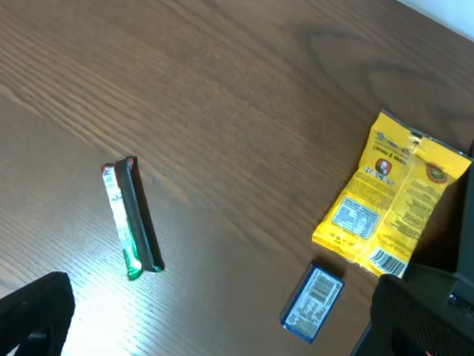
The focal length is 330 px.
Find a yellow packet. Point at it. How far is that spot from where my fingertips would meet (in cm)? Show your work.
Where the fingertips would meet: pixel (216, 290), depth ≈ 9.5 cm
Yellow packet: pixel (370, 228), depth ≈ 35.8 cm
Forward = object depth - fingertip depth = 35.8 - 9.5 = 26.3 cm
Right of the fingertips ≈ 16.7 cm
Down from the fingertips ≈ 2.5 cm
Distance = √(forward² + right² + down²) = √(26.3² + 16.7² + 2.5²) = 31.3 cm
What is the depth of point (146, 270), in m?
0.371
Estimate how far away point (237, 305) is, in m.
0.378
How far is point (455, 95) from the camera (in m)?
0.397
